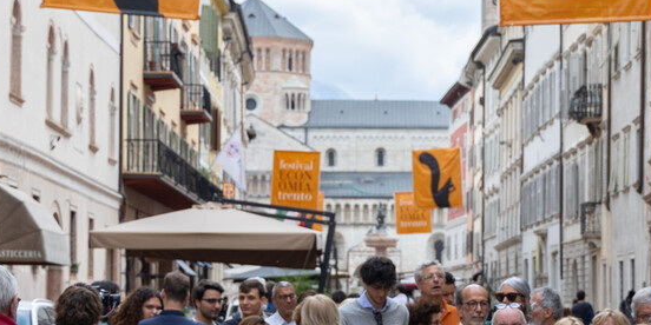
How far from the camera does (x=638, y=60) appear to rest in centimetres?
3726

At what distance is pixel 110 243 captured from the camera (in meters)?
19.2

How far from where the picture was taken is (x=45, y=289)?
102ft

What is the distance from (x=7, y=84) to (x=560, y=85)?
2670 centimetres

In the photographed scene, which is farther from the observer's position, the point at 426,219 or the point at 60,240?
the point at 426,219

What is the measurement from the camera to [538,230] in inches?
2259

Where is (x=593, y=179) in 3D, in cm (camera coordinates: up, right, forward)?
(-45, 708, 4482)

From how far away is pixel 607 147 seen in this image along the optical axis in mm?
42293

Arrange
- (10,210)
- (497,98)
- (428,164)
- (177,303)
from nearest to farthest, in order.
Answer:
(177,303)
(10,210)
(428,164)
(497,98)

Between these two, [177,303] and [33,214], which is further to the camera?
[33,214]

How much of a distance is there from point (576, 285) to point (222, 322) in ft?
102

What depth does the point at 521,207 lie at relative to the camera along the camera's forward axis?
6396cm

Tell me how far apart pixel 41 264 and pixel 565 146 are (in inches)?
1104

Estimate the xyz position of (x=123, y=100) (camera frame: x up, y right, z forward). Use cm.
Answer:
(147, -479, 4079)

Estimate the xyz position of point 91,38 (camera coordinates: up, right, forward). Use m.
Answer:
(2.63, -4.94, 36.42)

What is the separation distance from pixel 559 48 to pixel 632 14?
35.5 meters

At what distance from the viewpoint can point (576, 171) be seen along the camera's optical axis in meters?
48.6

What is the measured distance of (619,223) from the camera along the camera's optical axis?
3998 centimetres

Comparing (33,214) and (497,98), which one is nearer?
(33,214)

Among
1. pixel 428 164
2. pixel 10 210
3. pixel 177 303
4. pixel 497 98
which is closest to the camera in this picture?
pixel 177 303

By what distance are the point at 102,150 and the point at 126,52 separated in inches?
159

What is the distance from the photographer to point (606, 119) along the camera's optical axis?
42232mm

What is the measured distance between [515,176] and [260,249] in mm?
49140
